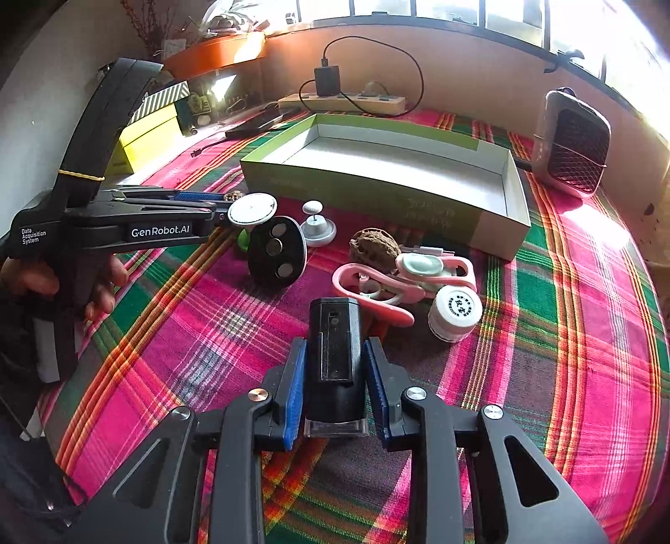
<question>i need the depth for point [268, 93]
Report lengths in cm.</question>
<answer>Somewhere near 54.9 centimeters.</answer>
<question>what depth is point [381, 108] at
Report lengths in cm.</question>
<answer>Its depth is about 37.5 centimeters.</answer>
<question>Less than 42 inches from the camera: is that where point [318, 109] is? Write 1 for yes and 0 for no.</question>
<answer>1</answer>
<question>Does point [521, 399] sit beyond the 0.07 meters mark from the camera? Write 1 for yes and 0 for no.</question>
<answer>1</answer>
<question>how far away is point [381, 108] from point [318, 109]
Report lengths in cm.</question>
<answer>Approximately 12.9 centimeters.</answer>
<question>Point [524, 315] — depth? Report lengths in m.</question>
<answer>0.128 meters.</answer>
